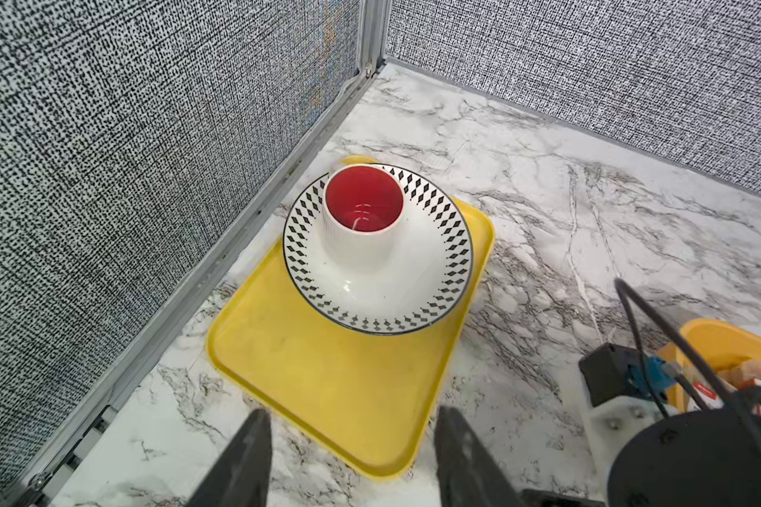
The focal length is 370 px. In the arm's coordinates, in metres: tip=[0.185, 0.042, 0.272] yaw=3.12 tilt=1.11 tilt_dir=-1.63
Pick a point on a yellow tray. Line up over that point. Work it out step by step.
Yellow tray: at (353, 386)
Where the gripper would land: (321, 486)
Gap right in the image ≈ 0.026 m
Gap up in the image ≈ 0.072 m
Image right, in the arm's axes = (cos(yaw), sin(yaw)) = (cos(3.12), sin(3.12)) = (-1.000, 0.022)
Image up, in the arm's axes = (-sin(yaw), cos(yaw)) = (-0.022, -1.000)
Move = gap right × image right + gap up × image up = 0.026 × (-1.000, 0.022) + 0.072 × (-0.022, -1.000) = (-0.028, -0.071) m
New position = tip + move = (0.185, 0.042) + (-0.028, -0.071) = (0.157, -0.029) m
Distance to move = √((-0.028)² + (-0.071)²) = 0.076 m
Already lined up (within 0.02 m)? 0.076 ≥ 0.02, so no
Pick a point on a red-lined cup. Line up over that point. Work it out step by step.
Red-lined cup: at (364, 194)
Where the gripper would land: (321, 486)
Gap right in the image ≈ 0.034 m
Gap up in the image ≈ 0.241 m
Image right, in the arm's axes = (cos(yaw), sin(yaw)) = (cos(3.12), sin(3.12)) = (-1.000, 0.022)
Image up, in the arm's axes = (-sin(yaw), cos(yaw)) = (-0.022, -1.000)
Move = gap right × image right + gap up × image up = 0.034 × (-1.000, 0.022) + 0.241 × (-0.022, -1.000) = (-0.039, -0.240) m
New position = tip + move = (0.185, 0.042) + (-0.039, -0.240) = (0.146, -0.198) m
Distance to move = √((-0.039)² + (-0.240)²) = 0.243 m
Already lined up (within 0.02 m)? 0.243 ≥ 0.02, so no
